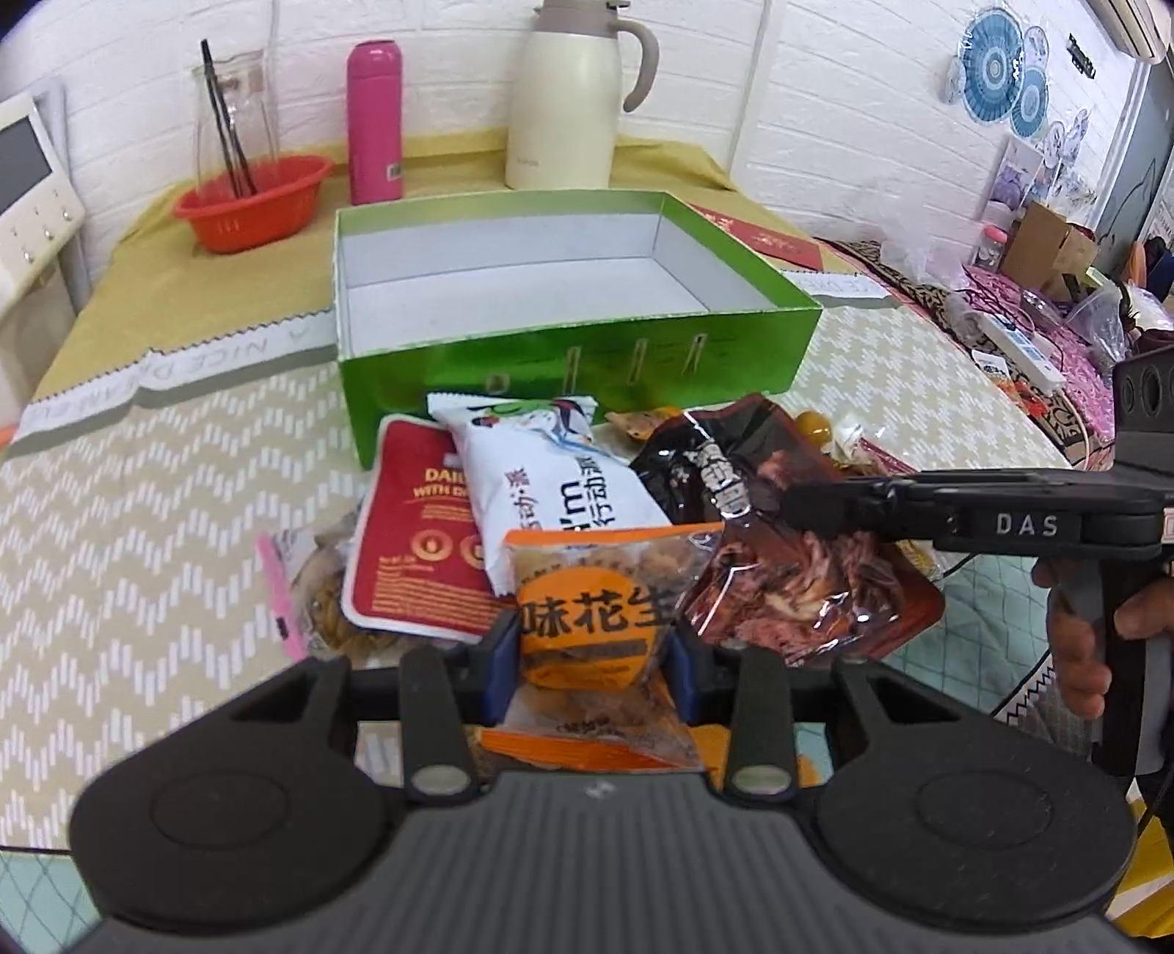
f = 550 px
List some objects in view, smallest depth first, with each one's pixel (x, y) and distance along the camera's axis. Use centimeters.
- red snack package: [416, 565]; 18.2 cm
- white snack bag: [536, 464]; 20.7 cm
- glass pitcher: [237, 159]; 37.9 cm
- red plastic basket: [286, 202]; 40.8 cm
- green cardboard box: [627, 300]; 40.9 cm
- pink bottle: [375, 80]; 41.3 cm
- white thermos jug: [566, 102]; 49.8 cm

